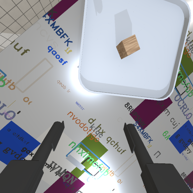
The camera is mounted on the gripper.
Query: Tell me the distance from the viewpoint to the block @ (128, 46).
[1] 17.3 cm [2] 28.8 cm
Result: 1
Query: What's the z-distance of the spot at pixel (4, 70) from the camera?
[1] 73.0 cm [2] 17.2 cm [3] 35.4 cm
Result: 2
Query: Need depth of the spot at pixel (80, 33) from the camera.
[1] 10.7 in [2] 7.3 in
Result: 2
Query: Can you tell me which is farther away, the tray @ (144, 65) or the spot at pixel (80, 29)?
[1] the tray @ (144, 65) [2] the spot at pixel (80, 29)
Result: 1
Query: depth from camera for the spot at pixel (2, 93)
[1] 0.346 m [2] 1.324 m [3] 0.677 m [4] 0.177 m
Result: 4
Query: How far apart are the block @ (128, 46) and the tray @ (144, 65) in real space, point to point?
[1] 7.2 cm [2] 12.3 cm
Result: 1
